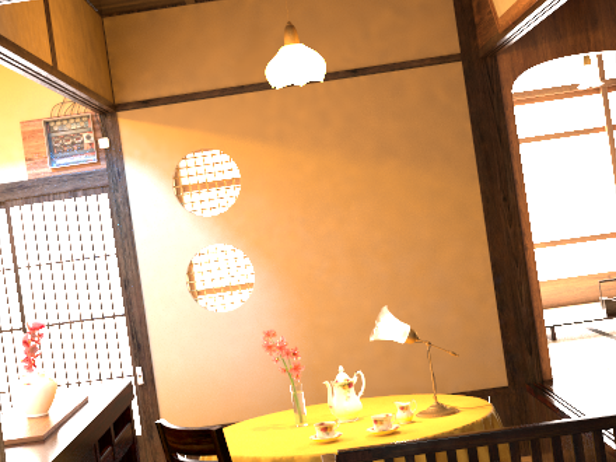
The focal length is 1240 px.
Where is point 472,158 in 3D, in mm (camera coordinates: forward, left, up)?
(7649, -1000, 441)

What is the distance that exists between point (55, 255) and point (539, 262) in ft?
27.0

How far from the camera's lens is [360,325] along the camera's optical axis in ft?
25.1

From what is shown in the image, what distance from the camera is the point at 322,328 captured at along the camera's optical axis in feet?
25.1

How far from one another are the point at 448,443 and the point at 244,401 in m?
4.04

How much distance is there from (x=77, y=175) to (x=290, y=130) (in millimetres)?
1346

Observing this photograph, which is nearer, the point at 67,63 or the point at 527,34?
the point at 67,63

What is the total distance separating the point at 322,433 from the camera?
205 inches

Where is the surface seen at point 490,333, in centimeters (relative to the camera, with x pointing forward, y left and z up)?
(766, -111, -63)

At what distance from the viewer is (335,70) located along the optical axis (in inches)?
301

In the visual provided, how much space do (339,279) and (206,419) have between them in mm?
1192

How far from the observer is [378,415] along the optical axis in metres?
5.28

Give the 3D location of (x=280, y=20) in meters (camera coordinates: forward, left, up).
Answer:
(7.63, 0.17, 1.30)

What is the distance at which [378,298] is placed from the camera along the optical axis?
25.1 feet

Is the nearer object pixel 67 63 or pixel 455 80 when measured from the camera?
pixel 67 63

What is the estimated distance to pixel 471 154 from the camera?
25.1 feet

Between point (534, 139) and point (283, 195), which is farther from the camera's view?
point (534, 139)

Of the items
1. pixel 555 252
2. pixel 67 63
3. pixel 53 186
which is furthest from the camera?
pixel 555 252

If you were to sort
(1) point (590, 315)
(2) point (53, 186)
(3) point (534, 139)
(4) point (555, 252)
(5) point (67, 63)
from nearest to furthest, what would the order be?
(5) point (67, 63) < (2) point (53, 186) < (1) point (590, 315) < (3) point (534, 139) < (4) point (555, 252)

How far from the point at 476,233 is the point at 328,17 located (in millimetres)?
1602

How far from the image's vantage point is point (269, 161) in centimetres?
764

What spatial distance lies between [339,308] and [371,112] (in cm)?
122

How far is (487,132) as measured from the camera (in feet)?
25.1
